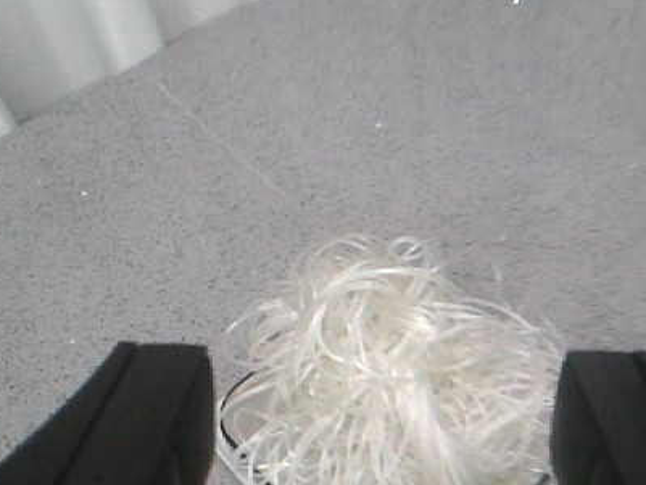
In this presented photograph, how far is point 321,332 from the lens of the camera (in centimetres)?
34.4

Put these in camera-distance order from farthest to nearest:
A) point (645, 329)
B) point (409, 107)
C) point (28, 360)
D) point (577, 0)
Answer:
1. point (577, 0)
2. point (409, 107)
3. point (28, 360)
4. point (645, 329)

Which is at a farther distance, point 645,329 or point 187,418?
point 645,329

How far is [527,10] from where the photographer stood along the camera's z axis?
65.0 cm

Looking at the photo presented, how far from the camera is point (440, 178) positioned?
540 millimetres

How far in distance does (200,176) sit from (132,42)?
15.4 centimetres

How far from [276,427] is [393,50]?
359 millimetres

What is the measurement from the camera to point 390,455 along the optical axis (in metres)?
0.335

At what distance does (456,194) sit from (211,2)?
0.989 feet

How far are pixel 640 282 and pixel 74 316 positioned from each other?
0.345 meters

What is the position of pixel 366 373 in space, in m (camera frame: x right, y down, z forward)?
(0.018, 0.054, 0.326)

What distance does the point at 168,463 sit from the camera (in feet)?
0.303

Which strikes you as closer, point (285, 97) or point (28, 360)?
point (28, 360)

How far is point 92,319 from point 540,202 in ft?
0.964

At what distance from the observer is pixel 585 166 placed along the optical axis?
1.735 ft

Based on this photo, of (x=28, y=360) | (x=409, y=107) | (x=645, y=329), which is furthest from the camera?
(x=409, y=107)

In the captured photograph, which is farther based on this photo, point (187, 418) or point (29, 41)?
point (29, 41)

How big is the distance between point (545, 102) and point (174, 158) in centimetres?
27.6

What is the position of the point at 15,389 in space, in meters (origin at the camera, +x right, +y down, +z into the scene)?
(-0.175, 0.084, 0.476)

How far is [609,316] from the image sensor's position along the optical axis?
1.480ft

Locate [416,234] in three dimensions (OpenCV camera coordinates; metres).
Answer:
(0.061, -0.005, 0.511)

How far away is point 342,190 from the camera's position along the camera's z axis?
1.785 feet

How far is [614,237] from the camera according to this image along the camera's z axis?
48.7cm
